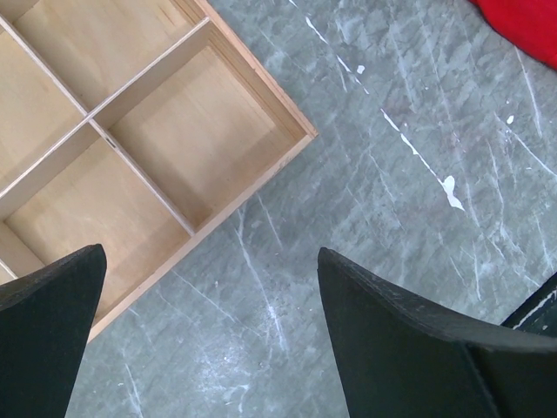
Would turning the camera right reduce the error in centring the red cloth at pixel (547, 26)?
Yes
Which way should the pale wooden compartment tray at pixel (130, 113) slide to reach the farther side edge of the photo, left or right?
Right
